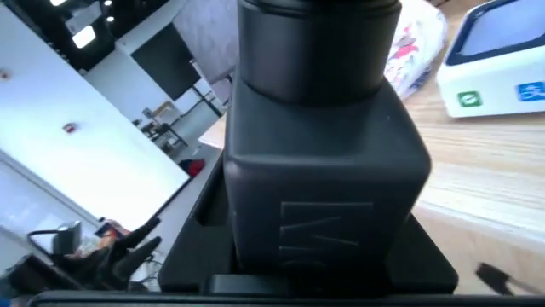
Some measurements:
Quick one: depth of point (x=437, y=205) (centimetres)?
Point (x=437, y=205) sits about 25.0 centimetres away.
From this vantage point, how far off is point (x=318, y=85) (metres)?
0.054 metres or so.
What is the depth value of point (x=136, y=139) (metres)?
I'd say 3.710 metres.
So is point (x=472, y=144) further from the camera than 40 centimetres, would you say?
No
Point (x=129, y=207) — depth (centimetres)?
About 388.2 centimetres.
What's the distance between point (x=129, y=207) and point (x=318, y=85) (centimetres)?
Around 438.4 centimetres.
